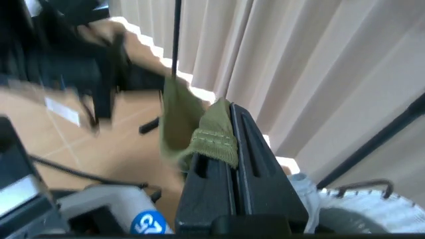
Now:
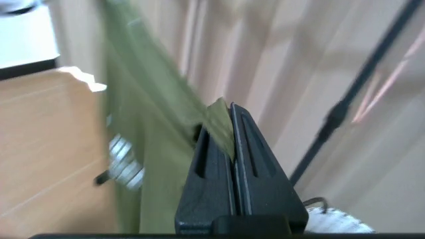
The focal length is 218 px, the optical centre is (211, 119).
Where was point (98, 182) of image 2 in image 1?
[142, 132]
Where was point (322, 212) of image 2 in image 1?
[383, 196]
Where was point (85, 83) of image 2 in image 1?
[134, 34]
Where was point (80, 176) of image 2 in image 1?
[127, 123]
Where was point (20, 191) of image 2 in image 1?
[77, 130]
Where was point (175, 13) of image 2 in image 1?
out of view
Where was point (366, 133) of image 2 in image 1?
out of view
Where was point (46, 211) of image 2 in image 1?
[98, 150]
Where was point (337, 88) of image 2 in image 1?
out of view
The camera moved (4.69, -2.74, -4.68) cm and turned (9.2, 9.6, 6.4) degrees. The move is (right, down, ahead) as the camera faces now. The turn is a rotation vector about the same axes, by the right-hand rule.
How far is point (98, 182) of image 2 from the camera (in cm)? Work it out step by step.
In image 1: (142, 132)
Lens distortion: small
Corrected for the turn = (142, 132) rotated by (-9.2, -9.6, -6.4) degrees = (101, 181)
Shift in x = 101 − 98 = 3 px, too small to triangulate
Depth ≈ 99.0 cm
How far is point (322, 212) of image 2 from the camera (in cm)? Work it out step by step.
In image 1: (383, 196)
Lens distortion: small
Corrected for the turn = (383, 196) rotated by (-9.2, -9.6, -6.4) degrees = (347, 209)
Shift in x = 347 − 322 = 25 px
Pixels from centre = 347 − 211 = 136 px
Depth = (focal length × move right − pixels from centre × move ahead) / shift = (218 × 4.69 − 136 × (-4.68)) / 25 = (1022.42 − (-636.48)) / 25 = 1658.9 / 25 = 66.4 cm
